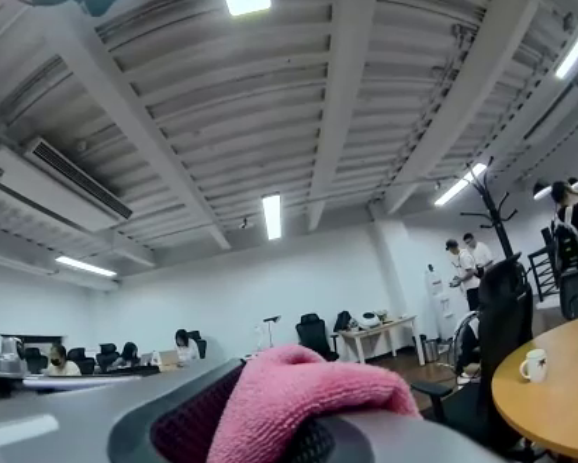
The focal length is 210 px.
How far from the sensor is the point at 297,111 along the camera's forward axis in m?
1.977

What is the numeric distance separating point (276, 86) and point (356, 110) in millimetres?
931

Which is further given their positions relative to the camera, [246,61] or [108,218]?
[108,218]

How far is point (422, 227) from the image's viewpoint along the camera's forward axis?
13.798 ft

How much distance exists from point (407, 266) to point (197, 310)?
13.195 ft

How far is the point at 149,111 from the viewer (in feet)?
4.744

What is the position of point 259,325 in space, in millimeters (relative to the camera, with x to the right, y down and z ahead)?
(-416, 1417, 2975)

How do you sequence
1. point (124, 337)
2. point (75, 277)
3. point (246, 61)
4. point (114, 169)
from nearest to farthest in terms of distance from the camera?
1. point (246, 61)
2. point (114, 169)
3. point (75, 277)
4. point (124, 337)

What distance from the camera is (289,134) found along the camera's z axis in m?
2.221

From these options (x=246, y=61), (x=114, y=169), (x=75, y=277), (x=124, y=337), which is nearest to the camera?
(x=246, y=61)

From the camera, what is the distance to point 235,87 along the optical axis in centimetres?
156.5

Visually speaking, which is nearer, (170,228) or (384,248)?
(170,228)

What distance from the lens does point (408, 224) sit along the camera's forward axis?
4199 mm

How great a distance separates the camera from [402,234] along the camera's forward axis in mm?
4088

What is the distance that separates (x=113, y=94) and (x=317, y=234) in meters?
3.695

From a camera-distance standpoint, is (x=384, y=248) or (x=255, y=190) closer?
(x=255, y=190)

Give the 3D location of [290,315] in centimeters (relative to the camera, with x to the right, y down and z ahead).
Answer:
(5.6, 148.4, 358.9)

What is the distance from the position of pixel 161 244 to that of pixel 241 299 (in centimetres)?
190.5

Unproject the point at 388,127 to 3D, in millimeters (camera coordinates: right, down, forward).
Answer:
(1241, -1276, 2482)

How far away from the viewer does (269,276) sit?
381.9cm

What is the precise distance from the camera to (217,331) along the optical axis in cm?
339.8

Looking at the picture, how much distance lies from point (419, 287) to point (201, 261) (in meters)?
4.197

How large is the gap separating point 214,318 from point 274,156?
9.547 feet
